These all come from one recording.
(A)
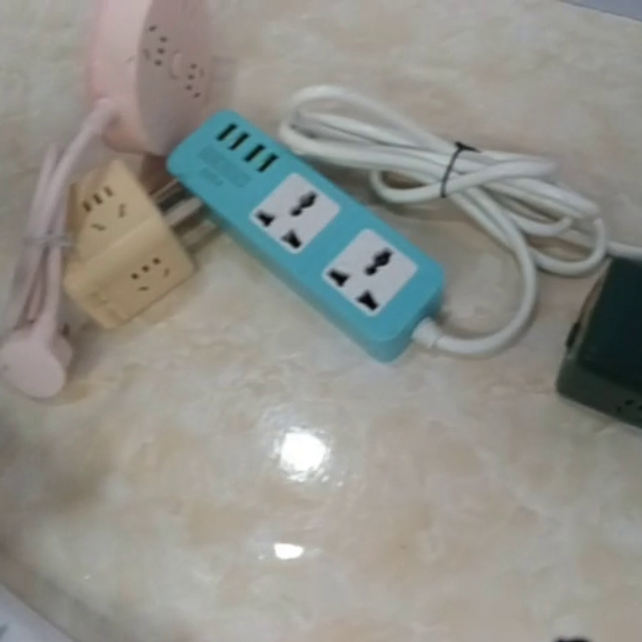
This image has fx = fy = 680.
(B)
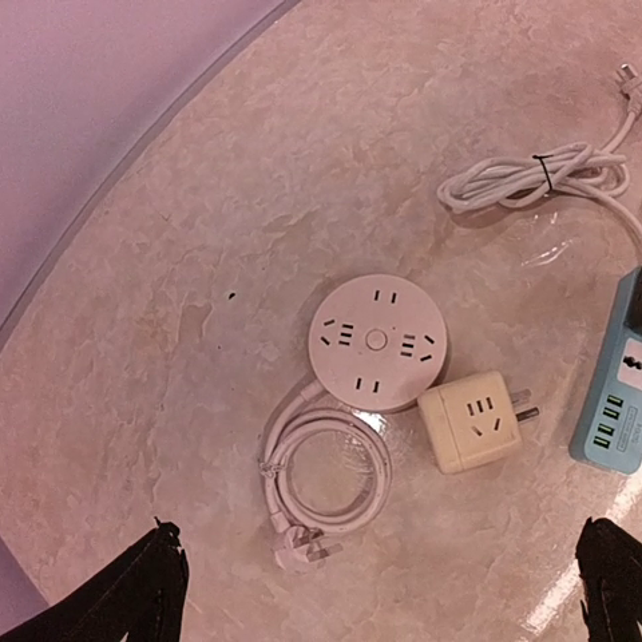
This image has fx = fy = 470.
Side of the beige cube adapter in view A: left.
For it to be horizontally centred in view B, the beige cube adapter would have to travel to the left.
